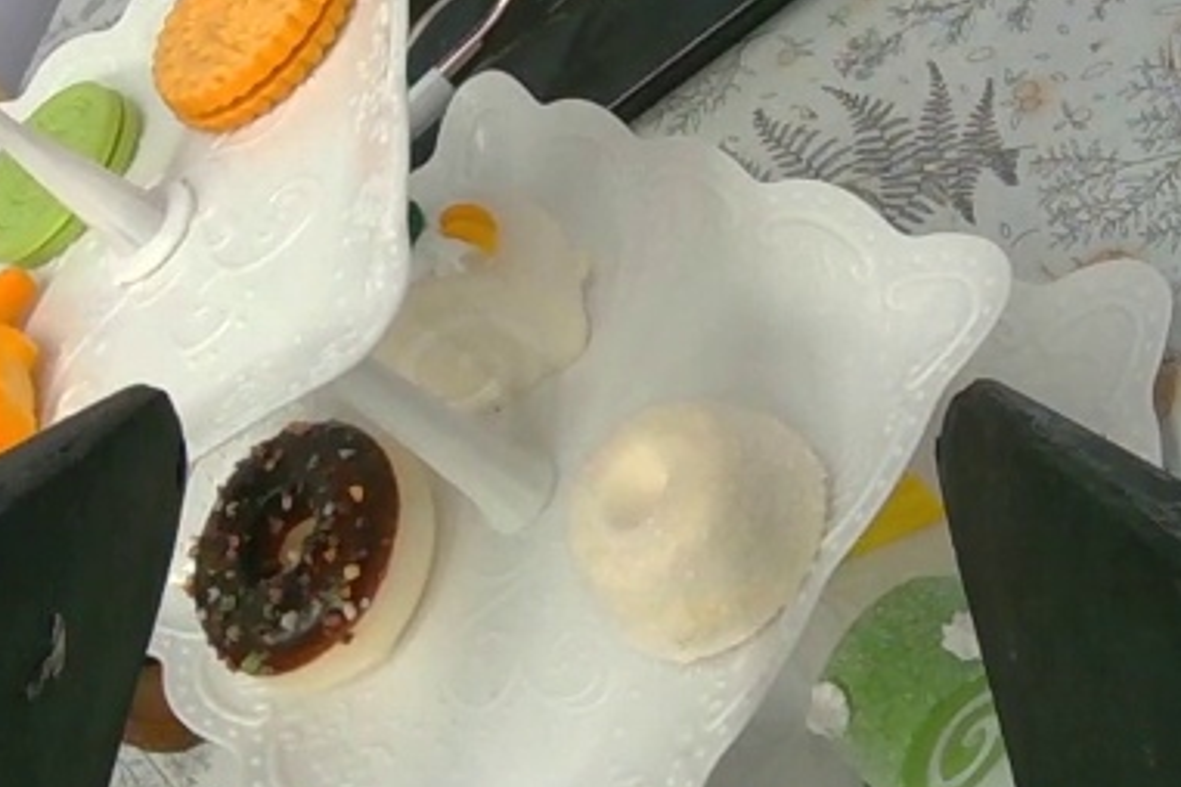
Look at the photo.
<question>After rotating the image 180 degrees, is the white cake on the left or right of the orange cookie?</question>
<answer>left</answer>
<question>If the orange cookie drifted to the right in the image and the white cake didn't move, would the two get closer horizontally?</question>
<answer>yes</answer>
